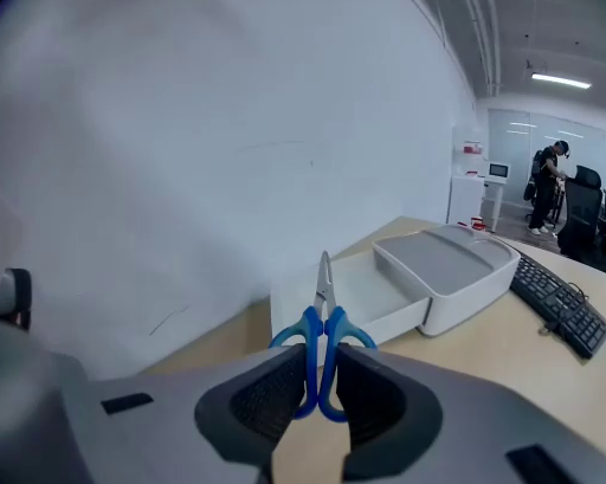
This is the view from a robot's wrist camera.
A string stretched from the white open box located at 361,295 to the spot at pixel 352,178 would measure 332 mm.
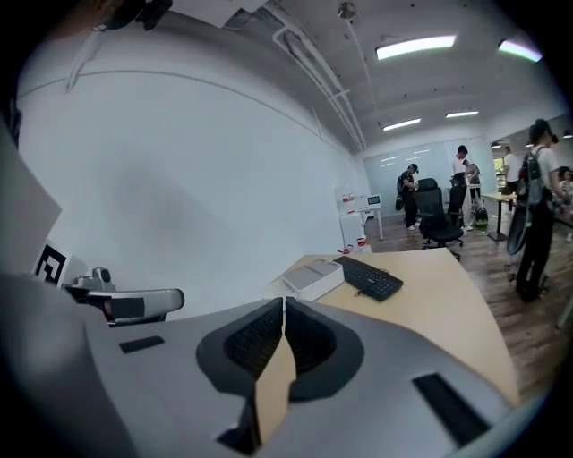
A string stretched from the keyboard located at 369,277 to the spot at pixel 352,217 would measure 1456 mm.
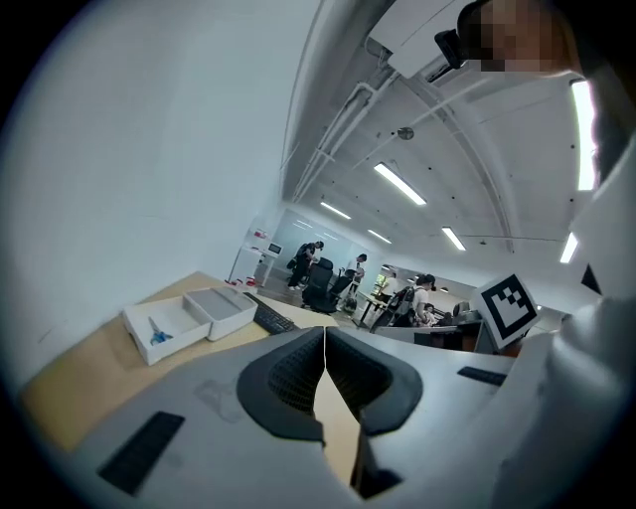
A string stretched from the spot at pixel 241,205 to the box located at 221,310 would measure 1011 mm.
